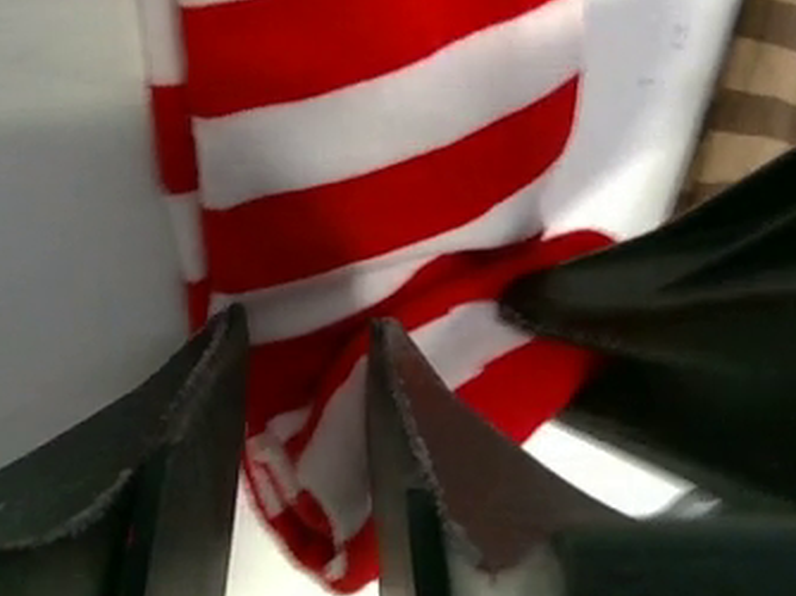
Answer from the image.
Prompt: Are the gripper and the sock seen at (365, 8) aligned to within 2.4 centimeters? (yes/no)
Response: No.

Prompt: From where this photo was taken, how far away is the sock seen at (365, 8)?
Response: About 13.7 centimeters.

